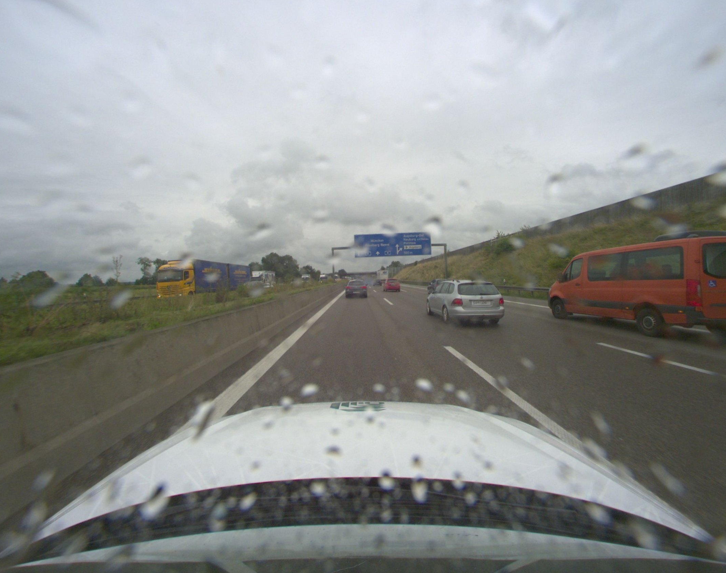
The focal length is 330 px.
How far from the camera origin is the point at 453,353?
22.0 feet

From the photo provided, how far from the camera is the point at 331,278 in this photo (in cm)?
5235

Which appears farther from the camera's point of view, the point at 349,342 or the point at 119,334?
the point at 349,342

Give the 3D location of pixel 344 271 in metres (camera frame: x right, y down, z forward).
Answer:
(-3.66, -2.81, 61.31)

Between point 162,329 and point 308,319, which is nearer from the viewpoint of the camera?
point 162,329

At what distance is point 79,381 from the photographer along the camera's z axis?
286 cm

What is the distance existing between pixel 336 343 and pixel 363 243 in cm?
5385

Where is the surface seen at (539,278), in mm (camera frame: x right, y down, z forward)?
(16820, -809, 32290)

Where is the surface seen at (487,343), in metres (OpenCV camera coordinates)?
(2.83, 1.29, 7.70)

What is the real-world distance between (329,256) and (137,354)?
2267 inches

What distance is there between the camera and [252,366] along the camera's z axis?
5.77 m

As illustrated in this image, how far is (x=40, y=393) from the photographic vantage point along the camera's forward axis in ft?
8.22

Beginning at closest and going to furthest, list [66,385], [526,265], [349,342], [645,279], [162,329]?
[66,385] < [162,329] < [349,342] < [645,279] < [526,265]

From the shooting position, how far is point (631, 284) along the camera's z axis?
8995mm

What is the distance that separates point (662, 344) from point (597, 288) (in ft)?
9.94

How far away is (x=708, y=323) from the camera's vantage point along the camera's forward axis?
279 inches

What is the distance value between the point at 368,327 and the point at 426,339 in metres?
2.46

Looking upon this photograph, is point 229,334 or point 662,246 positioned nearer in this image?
point 229,334

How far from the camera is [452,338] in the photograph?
8.44m

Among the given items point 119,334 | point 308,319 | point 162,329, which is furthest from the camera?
point 308,319

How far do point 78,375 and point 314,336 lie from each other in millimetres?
6241

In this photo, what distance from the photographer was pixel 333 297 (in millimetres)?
27224

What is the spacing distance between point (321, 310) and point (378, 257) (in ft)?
150
